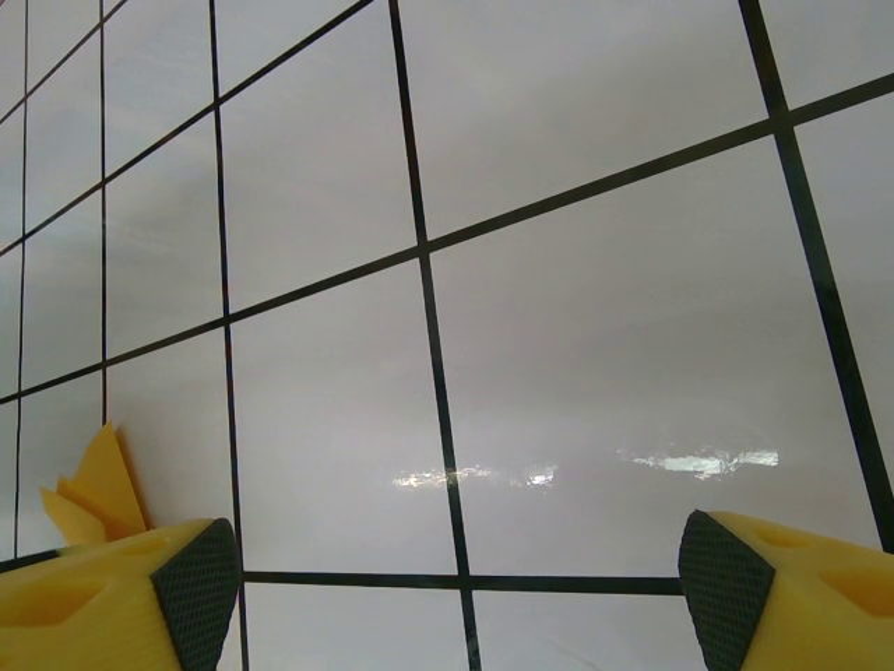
Prompt: how much distance between gripper fingers and the orange paper @ x=98, y=489
Response: 0.25 m.

